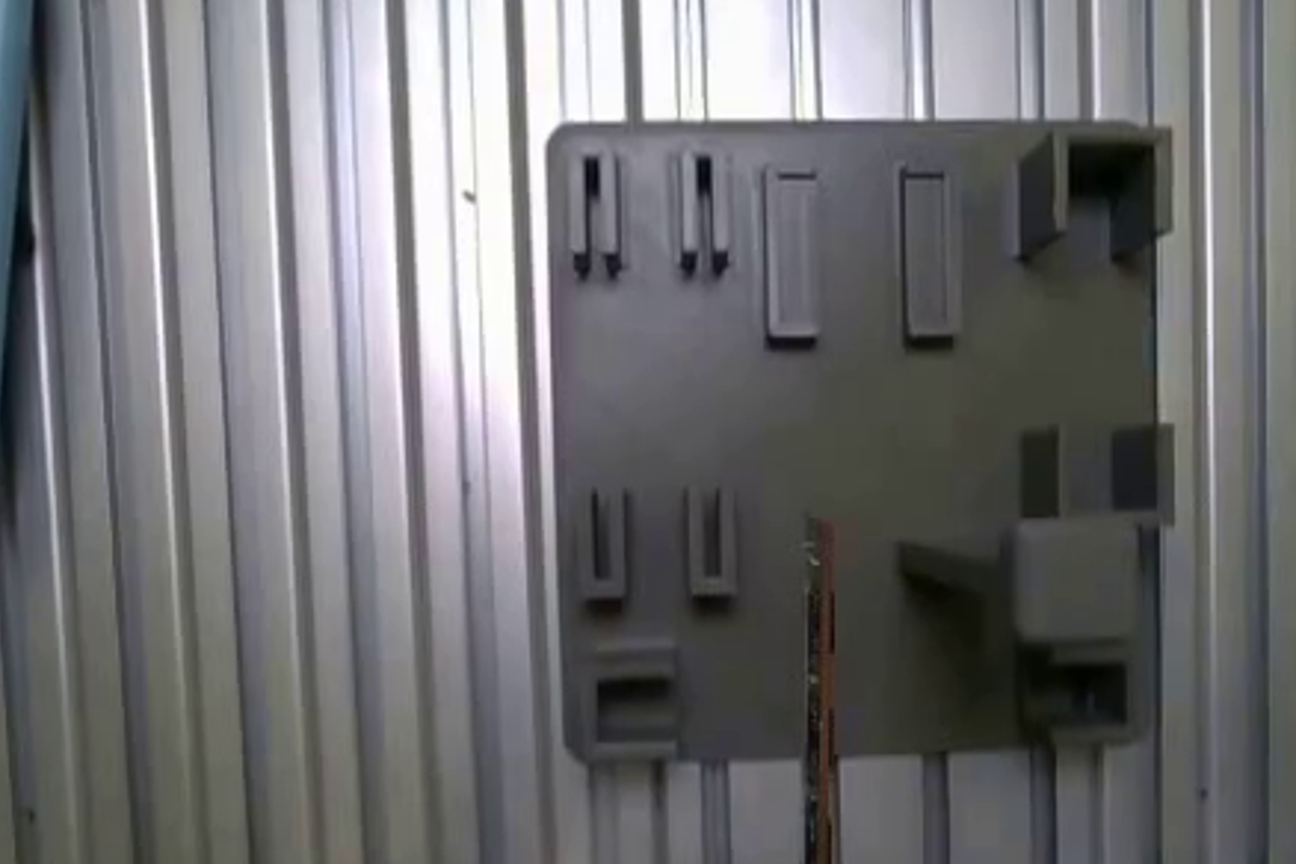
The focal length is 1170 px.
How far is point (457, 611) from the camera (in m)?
0.404
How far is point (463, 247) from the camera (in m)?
0.397
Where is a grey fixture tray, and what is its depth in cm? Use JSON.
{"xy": [877, 326], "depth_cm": 39.7}
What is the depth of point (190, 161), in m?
0.390
